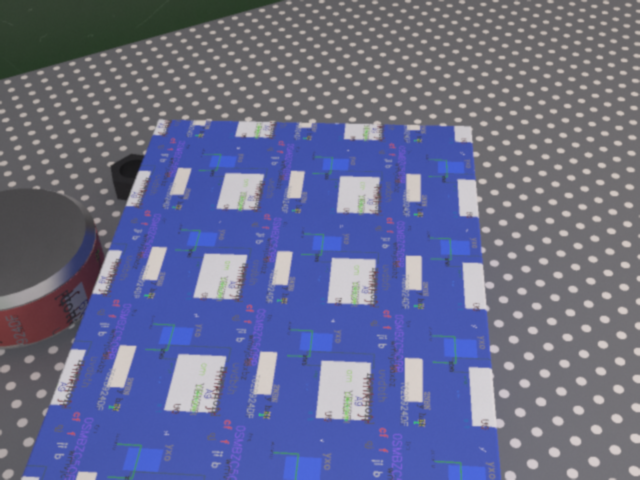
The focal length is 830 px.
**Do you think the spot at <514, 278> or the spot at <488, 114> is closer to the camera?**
spot at <514, 278>

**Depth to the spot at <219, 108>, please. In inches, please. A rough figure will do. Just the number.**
21

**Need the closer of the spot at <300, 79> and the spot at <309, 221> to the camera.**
spot at <309, 221>

